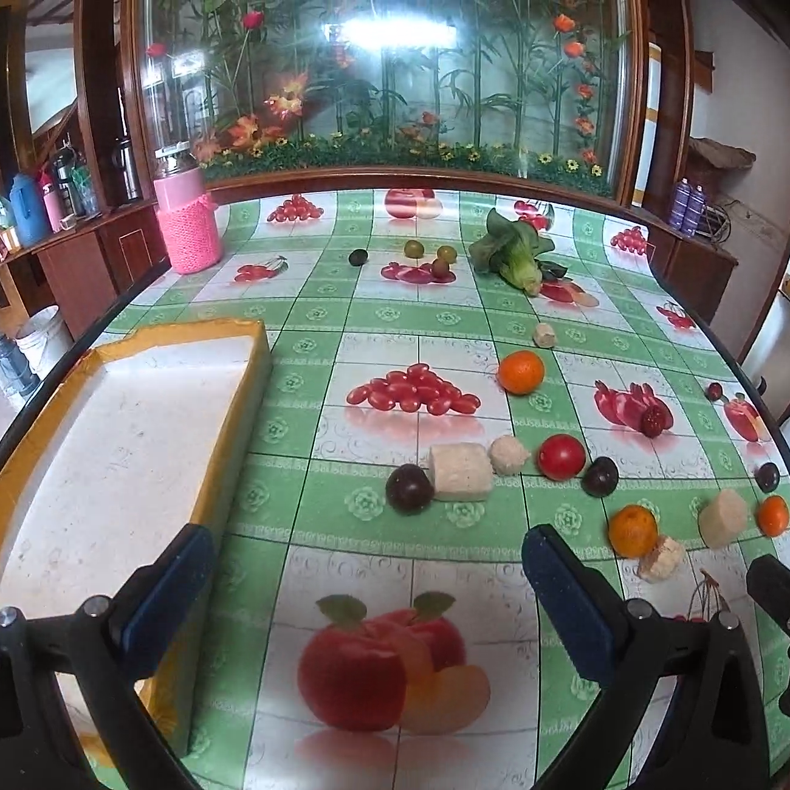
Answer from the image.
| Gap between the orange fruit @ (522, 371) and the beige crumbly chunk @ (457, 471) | 0.079 meters |
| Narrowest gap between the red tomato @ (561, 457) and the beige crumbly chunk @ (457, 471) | 0.041 meters |
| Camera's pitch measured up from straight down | 47° |
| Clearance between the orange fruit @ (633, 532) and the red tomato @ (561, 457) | 0.039 meters |
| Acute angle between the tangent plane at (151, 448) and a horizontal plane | 1° |
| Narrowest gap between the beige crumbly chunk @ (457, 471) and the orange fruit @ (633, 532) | 0.078 meters |
